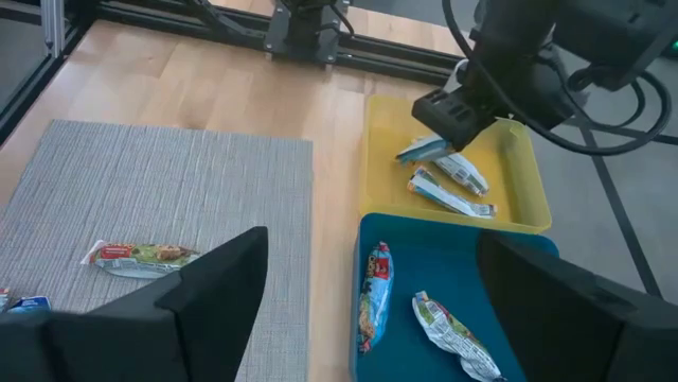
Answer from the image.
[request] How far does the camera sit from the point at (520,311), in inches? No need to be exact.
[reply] That's 3 inches.
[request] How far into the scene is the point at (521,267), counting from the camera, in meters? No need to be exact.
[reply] I'd say 0.08 meters.
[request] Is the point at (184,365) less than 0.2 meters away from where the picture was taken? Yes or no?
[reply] yes
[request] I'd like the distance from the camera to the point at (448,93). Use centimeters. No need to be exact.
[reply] 34 centimeters or so.
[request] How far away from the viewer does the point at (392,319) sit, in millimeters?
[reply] I'd estimate 413 millimeters.
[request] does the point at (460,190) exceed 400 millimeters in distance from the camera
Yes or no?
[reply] yes
